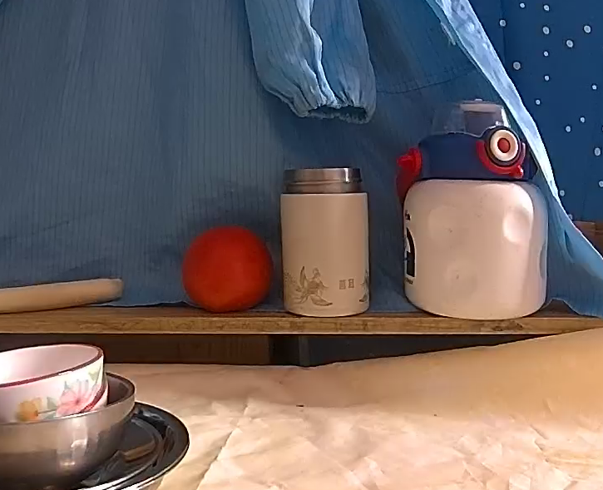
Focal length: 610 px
Prompt: What is the distance between the camera and point column 8, row 296? Roughly is fine.
Response: About 0.49 m

Prompt: For this image, determine the depth of point column 100, row 66. Roughly is fine.
Response: About 0.53 m

Prompt: What distance is point column 425, row 278 from the camera at? Roughly is fine.
Response: About 0.45 m

Prompt: How far away from the viewer does point column 46, row 463 sit? Roughly is fine.
Response: About 0.23 m

Prompt: closer to camera: point column 326, row 400 or point column 551, row 18?
Response: Point column 326, row 400

Prompt: Estimate the true distance between point column 100, row 66 and point column 48, row 154. Roughly is fine.
Response: About 0.09 m

